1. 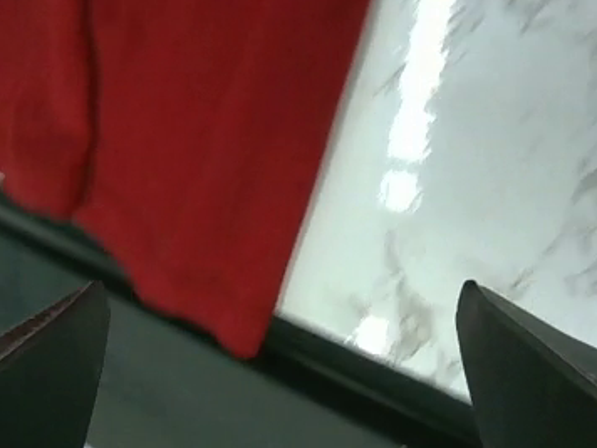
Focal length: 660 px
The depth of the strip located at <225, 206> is ten inches.
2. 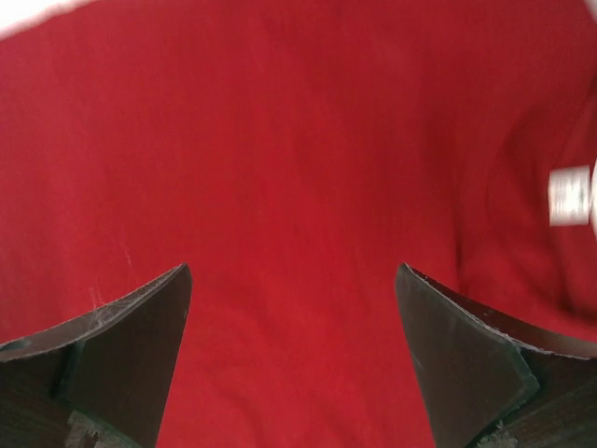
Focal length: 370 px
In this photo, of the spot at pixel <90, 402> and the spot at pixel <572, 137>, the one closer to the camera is the spot at pixel <90, 402>.
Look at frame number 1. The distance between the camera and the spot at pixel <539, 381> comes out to four inches.
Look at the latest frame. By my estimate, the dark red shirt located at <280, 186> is twelve inches from the camera.
